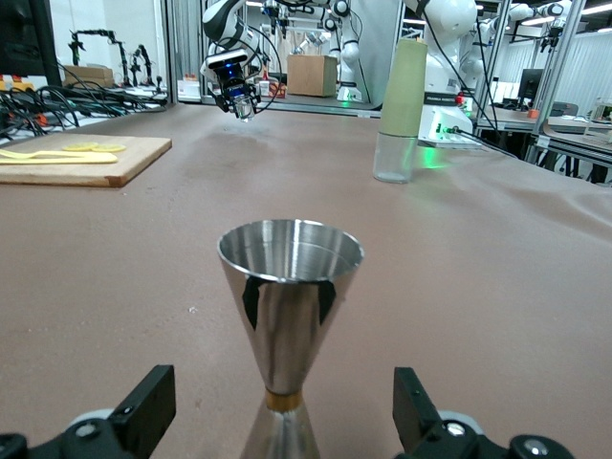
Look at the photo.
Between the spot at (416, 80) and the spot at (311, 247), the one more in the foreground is the spot at (311, 247).
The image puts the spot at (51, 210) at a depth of forty-three centimetres.
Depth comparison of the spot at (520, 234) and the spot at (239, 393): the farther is the spot at (520, 234).
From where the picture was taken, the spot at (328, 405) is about twenty centimetres away.
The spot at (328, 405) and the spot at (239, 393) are five centimetres apart.
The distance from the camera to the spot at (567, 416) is twenty-one centimetres.
